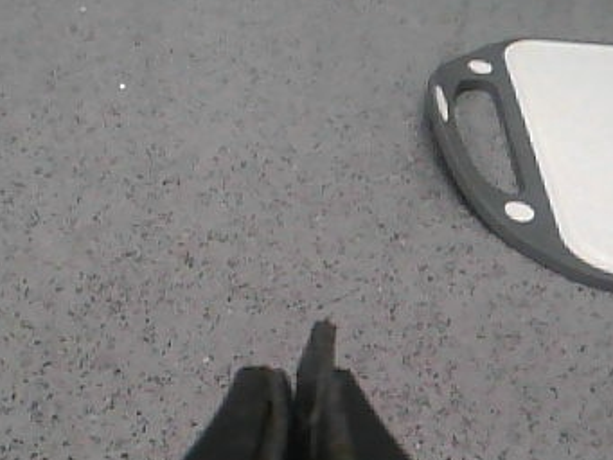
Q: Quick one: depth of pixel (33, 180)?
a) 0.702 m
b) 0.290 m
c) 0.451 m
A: c
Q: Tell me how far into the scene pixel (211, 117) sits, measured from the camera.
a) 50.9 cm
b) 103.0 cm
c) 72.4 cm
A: a
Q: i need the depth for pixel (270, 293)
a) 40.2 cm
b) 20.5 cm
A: a
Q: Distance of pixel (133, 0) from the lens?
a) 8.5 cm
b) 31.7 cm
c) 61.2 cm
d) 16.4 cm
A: c
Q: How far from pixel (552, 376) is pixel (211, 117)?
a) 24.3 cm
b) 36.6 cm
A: a
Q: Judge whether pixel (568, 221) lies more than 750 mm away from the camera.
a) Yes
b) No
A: b
